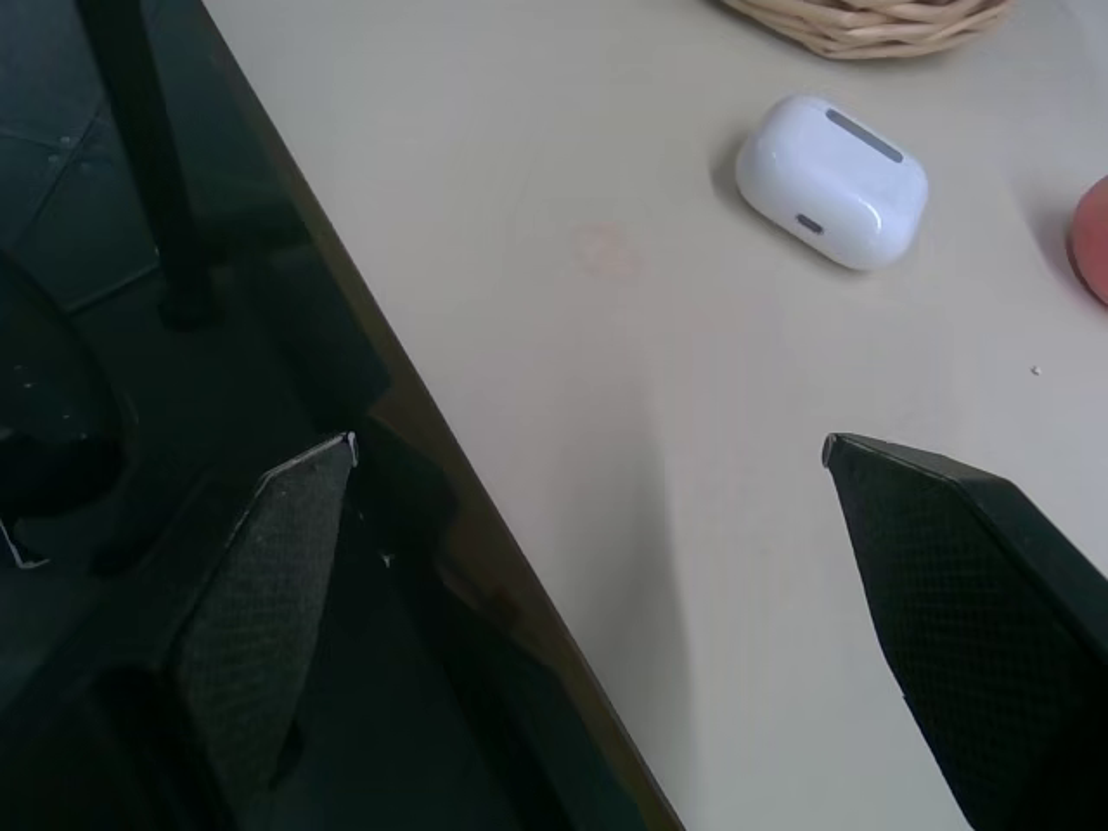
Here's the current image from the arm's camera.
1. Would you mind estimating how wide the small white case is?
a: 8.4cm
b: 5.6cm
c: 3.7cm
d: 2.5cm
c
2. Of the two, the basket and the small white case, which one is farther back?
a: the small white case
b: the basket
b
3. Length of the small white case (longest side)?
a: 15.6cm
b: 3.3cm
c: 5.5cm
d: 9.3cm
c
